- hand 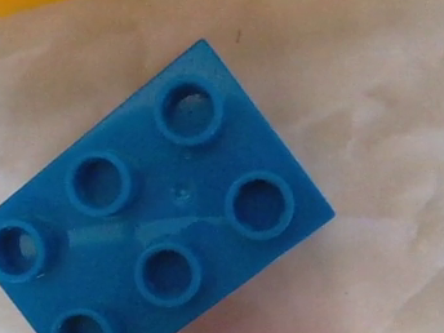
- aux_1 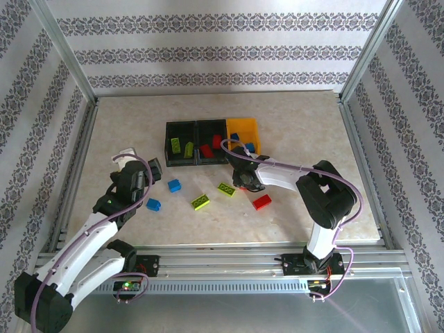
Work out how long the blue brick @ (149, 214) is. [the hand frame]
1.8 in
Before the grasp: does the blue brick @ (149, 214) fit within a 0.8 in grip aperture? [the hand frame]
no
